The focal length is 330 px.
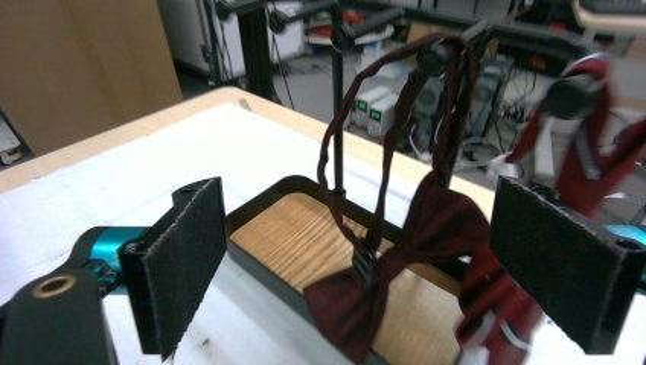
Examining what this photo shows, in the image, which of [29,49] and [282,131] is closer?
[282,131]

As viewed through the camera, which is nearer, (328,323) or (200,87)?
(328,323)

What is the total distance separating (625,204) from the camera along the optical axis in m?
1.179

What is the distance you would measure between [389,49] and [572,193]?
9.151ft

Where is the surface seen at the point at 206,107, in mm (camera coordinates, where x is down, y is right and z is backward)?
(-122, -190, -540)

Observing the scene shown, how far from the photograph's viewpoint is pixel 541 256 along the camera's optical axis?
8.1 centimetres

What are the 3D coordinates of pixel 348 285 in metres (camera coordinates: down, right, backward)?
(0.070, 0.017, -0.225)

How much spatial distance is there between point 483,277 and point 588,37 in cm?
159.5

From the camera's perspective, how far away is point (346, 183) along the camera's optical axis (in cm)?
35.8

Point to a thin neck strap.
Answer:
(386, 169)

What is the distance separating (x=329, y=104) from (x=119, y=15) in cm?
113.1

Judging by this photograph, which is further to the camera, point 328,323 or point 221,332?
point 221,332

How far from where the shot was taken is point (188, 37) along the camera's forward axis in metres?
1.985

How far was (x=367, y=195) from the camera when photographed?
1.120 ft

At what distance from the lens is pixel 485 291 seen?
154 mm

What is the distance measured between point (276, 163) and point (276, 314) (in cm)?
19.0

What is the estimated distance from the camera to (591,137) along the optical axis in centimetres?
12.5

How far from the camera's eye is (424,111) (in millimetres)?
1467
